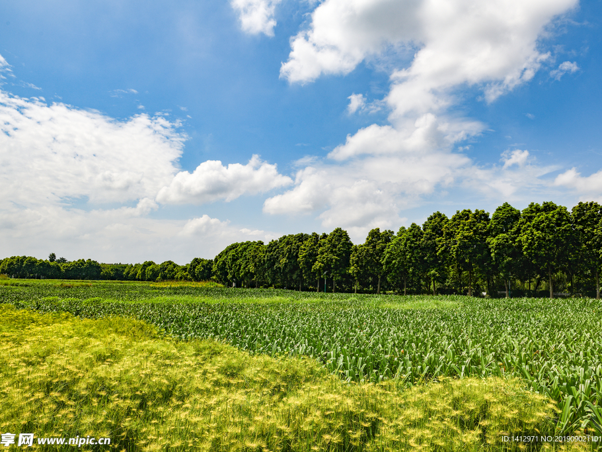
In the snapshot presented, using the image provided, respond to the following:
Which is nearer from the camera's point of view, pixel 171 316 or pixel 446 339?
pixel 446 339

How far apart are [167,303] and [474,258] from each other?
3573 cm

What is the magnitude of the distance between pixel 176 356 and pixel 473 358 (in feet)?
22.2

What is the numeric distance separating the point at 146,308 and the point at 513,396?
65.7 ft

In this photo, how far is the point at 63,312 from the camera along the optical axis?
47.7 feet

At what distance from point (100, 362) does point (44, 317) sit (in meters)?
8.99

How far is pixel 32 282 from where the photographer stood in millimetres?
57944

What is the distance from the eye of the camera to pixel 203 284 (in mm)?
66955

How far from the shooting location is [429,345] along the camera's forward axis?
7.83m

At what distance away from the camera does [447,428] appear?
3613 mm

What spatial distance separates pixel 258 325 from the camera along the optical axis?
39.7 ft

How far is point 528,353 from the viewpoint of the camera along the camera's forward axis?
6829 mm

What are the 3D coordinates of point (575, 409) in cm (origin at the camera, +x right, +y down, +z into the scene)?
(386, 258, 418)

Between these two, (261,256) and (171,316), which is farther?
(261,256)

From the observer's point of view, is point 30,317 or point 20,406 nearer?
point 20,406

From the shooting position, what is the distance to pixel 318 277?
191 feet

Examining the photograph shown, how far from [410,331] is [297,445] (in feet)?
26.2

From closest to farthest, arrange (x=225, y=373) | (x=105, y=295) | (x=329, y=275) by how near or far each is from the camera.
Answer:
(x=225, y=373) → (x=105, y=295) → (x=329, y=275)

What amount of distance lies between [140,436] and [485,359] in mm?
6745

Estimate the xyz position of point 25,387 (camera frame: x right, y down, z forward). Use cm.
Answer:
(-410, 241, 466)

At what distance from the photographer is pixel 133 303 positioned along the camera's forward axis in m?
23.1

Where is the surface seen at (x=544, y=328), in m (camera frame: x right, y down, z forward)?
(9.08, 3.85, 11.15)

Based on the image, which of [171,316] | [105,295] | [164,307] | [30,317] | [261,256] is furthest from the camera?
[261,256]
